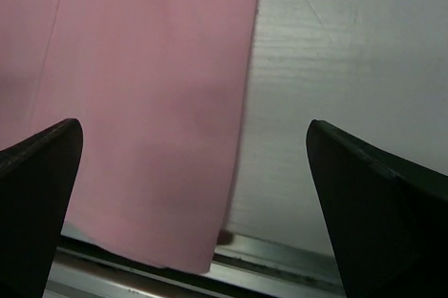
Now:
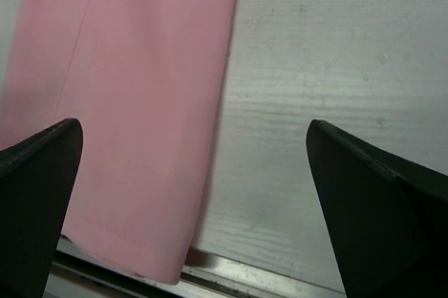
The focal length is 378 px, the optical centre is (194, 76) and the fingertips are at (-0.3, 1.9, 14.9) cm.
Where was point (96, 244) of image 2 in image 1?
[106, 232]
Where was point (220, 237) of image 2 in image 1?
[250, 218]
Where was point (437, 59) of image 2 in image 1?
out of view
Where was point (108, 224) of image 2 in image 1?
[119, 210]
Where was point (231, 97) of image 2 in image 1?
[261, 62]
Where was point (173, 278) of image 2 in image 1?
[204, 267]
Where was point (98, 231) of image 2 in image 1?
[108, 217]
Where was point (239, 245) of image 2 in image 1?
[270, 226]
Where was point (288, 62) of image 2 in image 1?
[330, 21]
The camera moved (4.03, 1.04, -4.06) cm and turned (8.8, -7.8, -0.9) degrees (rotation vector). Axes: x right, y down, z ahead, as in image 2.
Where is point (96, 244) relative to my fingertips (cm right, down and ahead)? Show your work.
Same point in image 1: (106, 232)
Lens distortion: small
Corrected for the turn = (106, 232) rotated by (-8.8, 7.8, 0.9) degrees = (151, 299)
Parallax in x = 151 − 96 = 55 px
Pixels from centre = 151 − 194 = -43 px
Depth = (focal length × move right − pixels from centre × move ahead) ÷ parallax = (378 × 4.03 − (-43) × (-4.06)) ÷ 55 = (1523.34 − 174.58) ÷ 55 = 1348.76 ÷ 55 = 24.5 cm
Right of the camera ≈ -6.4 cm
Down from the camera ≈ 11.0 cm
From the fingertips = (right, down, depth) − fingertips = (-6.4, 11.0, 24.5) − (-0.3, 1.9, 14.9) = (-6.1, 9.1, 9.6) cm
Would closing now pinch that exact spot? no
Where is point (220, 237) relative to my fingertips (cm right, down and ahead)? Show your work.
Same point in image 1: (250, 218)
Lens distortion: small
Corrected for the turn = (250, 218) rotated by (-8.8, 7.8, 0.9) degrees = (308, 296)
Parallax in x = 308 − 220 = 88 px
Pixels from centre = 308 − 194 = 114 px
Depth = (focal length × move right − pixels from centre × move ahead) ÷ parallax = (378 × 4.03 − 114 × (-4.06)) ÷ 88 = (1523.34 − (-462.84)) ÷ 88 = 1986.18 ÷ 88 = 22.6 cm
Right of the camera = (x − centre x) × depth ÷ focal length = (220 − 194) × 22.6 ÷ 378 = 1.6 cm
Down from the camera = (y − centre y) × depth ÷ focal length = (237 − 76) × 22.6 ÷ 378 = 9.6 cm
From the fingertips = (right, down, depth) − fingertips = (1.6, 9.6, 22.6) − (-0.3, 1.9, 14.9) = (1.9, 7.7, 7.7) cm
Would closing now pinch that exact spot? no
